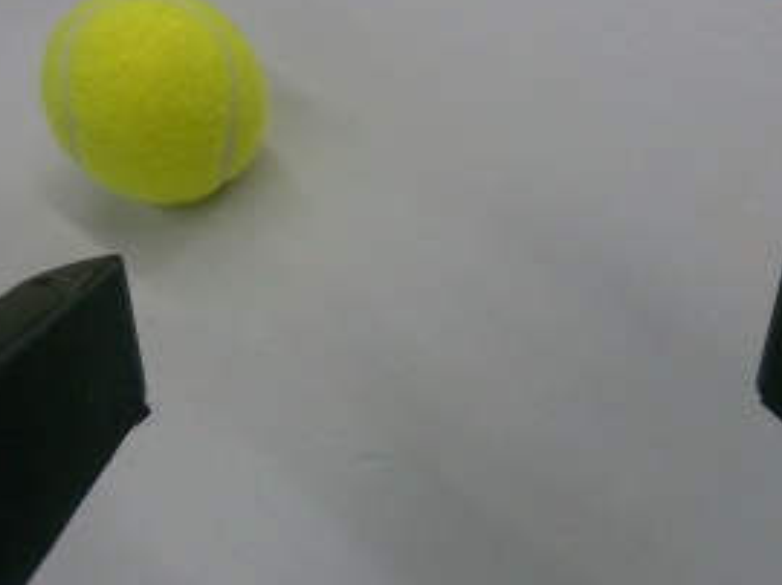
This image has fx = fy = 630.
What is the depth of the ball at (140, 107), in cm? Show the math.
Actual size ≈ 6.2 cm
Endpoints: (82, 166), (227, 21)
Apparent size = sqrt((227 - 82)^2 + (166 - 21)^2) = 205 px
Distance = focal length * actual size / apparent size = 630 * 6.2 / 205 = 19.1 cm
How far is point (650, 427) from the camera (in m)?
0.174
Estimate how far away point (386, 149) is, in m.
0.236
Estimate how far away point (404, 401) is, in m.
0.179
